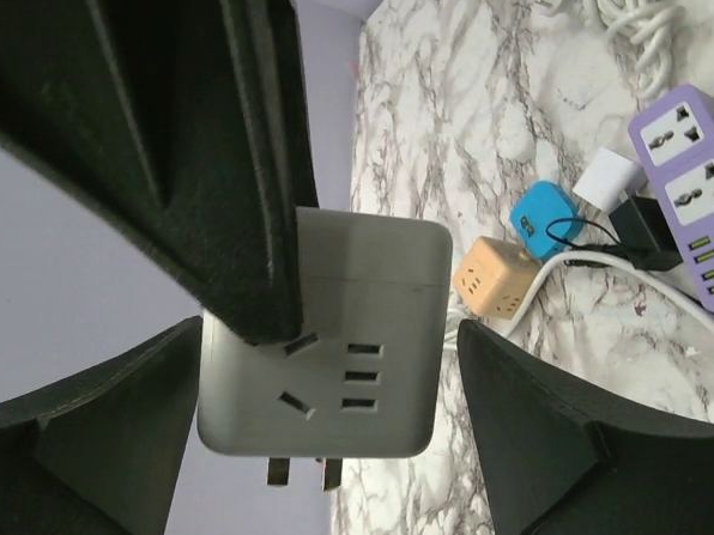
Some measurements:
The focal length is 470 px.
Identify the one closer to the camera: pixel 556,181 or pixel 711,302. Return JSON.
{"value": "pixel 711,302"}
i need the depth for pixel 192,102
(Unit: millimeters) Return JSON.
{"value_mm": 80}
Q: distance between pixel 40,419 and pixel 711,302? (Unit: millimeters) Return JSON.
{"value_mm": 348}
